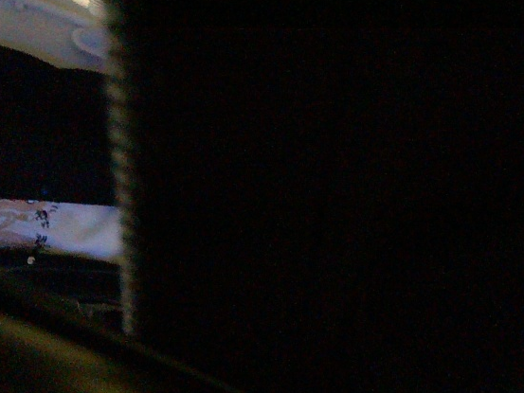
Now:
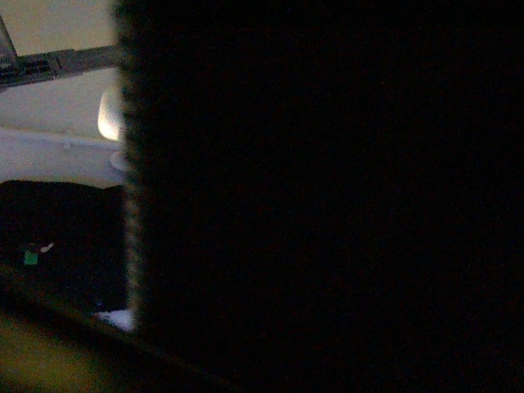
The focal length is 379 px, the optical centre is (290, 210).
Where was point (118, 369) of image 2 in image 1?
on the gripper
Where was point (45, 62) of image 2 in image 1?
out of view
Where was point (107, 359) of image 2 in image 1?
on the gripper
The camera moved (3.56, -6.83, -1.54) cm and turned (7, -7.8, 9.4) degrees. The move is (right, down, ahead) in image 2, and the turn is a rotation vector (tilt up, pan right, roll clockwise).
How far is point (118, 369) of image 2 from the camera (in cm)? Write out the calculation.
In image 1: it moves with the camera, so can't triangulate
Depth by eye ≈ 6.8 cm
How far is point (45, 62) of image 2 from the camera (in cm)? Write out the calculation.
In image 1: out of view, so can't triangulate
Depth by eye ≈ 68.7 cm
